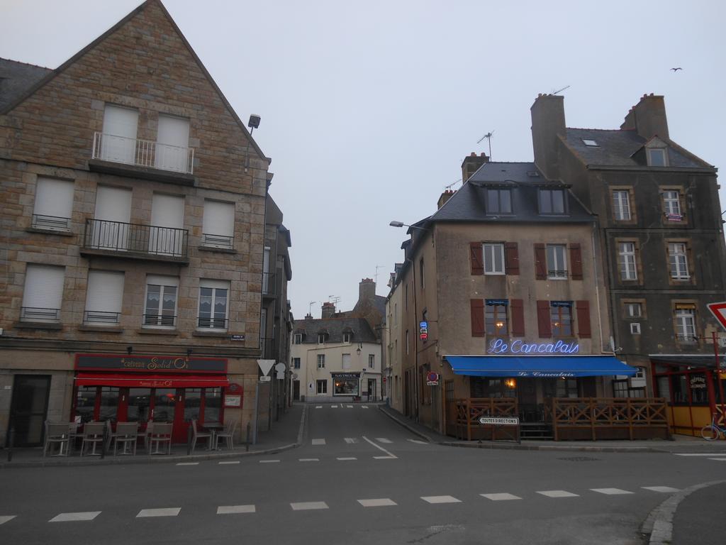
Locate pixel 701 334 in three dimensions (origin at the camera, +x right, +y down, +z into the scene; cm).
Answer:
(1385, 254, 2452)

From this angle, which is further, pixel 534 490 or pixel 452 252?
pixel 452 252

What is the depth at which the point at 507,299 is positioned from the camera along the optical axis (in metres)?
24.5

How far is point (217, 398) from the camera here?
19.7 meters

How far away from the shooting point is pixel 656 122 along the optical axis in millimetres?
29266

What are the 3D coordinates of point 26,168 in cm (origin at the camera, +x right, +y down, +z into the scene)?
(-1036, -320, 1845)

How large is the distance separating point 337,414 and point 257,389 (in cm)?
1563

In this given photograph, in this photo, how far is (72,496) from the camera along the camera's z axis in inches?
375

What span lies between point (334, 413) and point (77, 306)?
19.7 m

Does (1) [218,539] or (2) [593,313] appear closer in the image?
(1) [218,539]

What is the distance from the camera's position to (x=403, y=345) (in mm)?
36250

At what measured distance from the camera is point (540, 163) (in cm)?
3059

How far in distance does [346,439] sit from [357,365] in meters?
36.7

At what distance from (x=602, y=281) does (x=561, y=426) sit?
24.2 feet

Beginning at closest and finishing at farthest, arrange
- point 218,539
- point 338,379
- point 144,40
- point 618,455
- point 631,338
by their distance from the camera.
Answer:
point 218,539 < point 618,455 < point 144,40 < point 631,338 < point 338,379

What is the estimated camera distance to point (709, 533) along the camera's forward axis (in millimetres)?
6336

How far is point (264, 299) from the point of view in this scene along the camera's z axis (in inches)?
1011

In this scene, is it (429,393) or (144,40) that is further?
(429,393)

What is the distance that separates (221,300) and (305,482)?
10.6 m

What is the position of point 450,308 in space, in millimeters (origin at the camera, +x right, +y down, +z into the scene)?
(3546, 1450, 24266)

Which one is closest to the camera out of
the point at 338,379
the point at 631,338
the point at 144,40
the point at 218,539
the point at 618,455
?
the point at 218,539

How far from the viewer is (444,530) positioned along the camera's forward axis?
22.7ft

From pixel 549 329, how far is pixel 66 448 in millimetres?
17789
